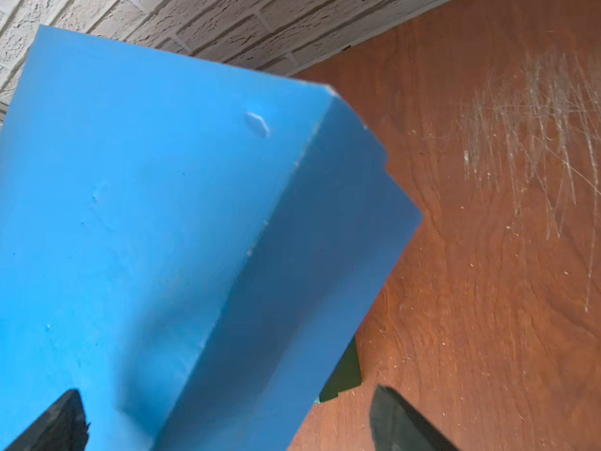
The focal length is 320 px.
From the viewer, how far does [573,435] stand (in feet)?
1.071

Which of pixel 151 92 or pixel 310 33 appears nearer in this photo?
pixel 151 92

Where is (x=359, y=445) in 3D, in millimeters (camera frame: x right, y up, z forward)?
(63, -233, 395)

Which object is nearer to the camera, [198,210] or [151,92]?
[198,210]

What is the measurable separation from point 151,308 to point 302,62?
1.783ft

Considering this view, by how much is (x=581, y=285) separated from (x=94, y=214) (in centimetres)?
39.7

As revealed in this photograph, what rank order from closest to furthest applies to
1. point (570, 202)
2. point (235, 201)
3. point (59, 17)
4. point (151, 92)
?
point (235, 201), point (151, 92), point (570, 202), point (59, 17)

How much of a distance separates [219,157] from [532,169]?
378mm

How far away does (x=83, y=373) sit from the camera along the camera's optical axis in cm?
10.7

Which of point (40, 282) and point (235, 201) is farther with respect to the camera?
point (40, 282)

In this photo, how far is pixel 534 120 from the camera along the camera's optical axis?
387mm

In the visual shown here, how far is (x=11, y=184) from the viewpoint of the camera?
0.193 meters

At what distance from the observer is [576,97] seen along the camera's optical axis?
0.377 meters

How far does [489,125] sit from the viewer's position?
1.327 feet

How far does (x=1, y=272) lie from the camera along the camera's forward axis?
0.542 feet

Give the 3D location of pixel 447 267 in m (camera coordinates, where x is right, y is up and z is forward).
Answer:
(0.151, -0.042, 0.392)

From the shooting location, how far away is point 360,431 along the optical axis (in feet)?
1.302

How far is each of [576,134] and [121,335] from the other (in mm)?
428

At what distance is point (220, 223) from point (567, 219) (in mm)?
374

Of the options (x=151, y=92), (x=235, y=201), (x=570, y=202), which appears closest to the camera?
(x=235, y=201)

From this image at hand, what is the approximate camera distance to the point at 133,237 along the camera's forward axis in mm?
108

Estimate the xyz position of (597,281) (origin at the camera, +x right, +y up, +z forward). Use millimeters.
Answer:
(247, -45, 341)

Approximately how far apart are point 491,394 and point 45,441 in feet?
1.261
